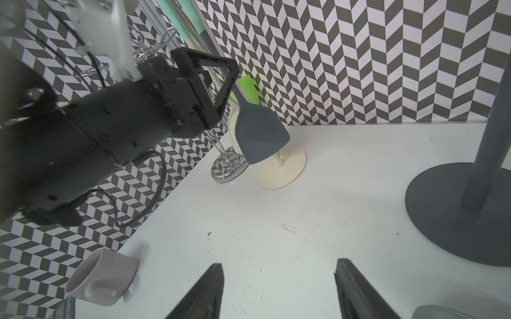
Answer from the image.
the cream kitchen utensil rack at [288, 168] approach-axis distance ahead of gripper:
32.1 centimeters
the cream kitchen utensil rack at [288, 168] horizontal side vs hand:
right
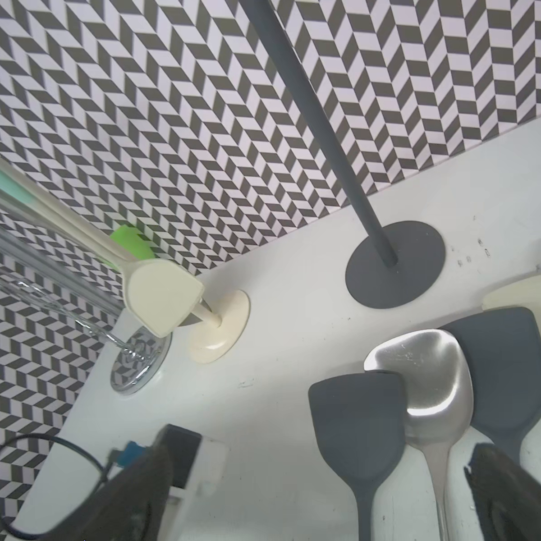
the steel spoon at [426, 374] approach-axis distance ahead of gripper:
15.2 centimeters
the steel spoon at [426, 374] horizontal side vs hand:
right
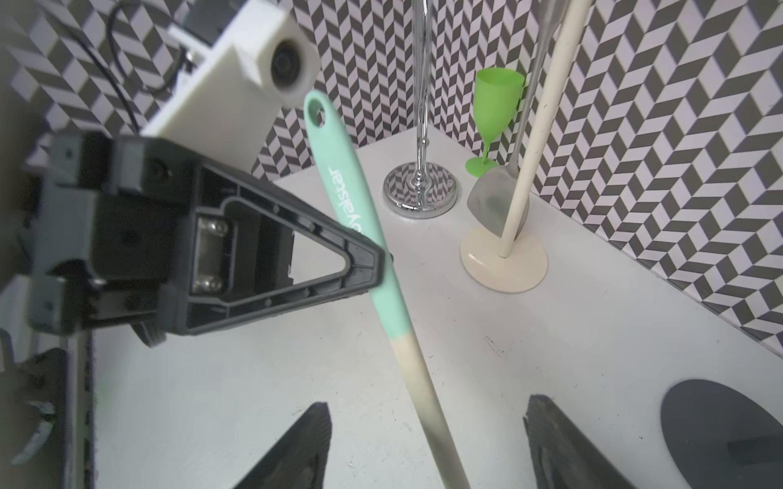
the cream rack at [504, 271] approach-axis distance ahead of gripper:
31.1 centimeters
the cream rack at [504, 271] horizontal side vs hand:
right
